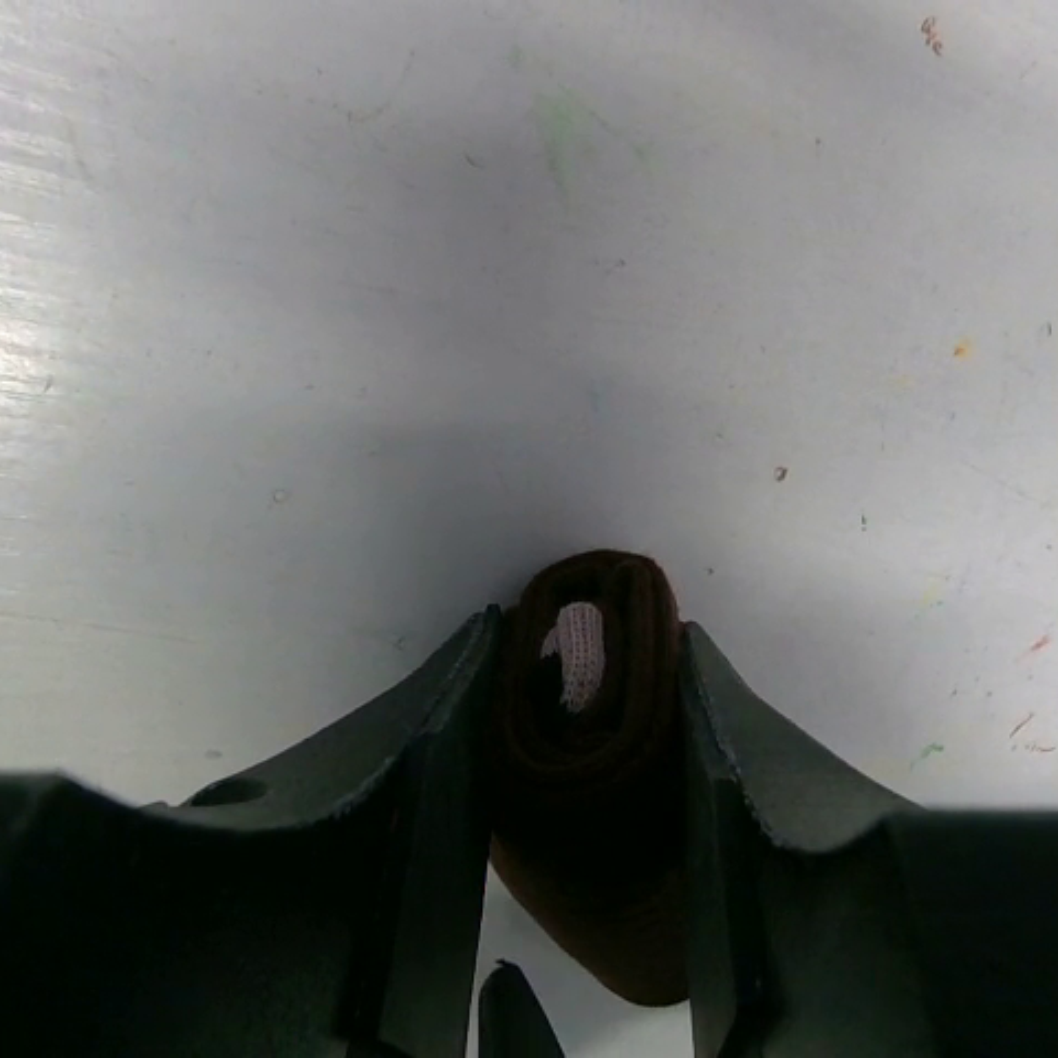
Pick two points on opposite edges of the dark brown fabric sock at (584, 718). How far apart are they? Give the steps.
True span ≈ 7.6 cm
Edge pixels: (582, 556), (588, 971)
Apparent span = √((588 − 582)² + (971 − 556)²) = 415 px
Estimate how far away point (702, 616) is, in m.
0.17
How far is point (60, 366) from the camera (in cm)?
11.0
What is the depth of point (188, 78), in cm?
10.2
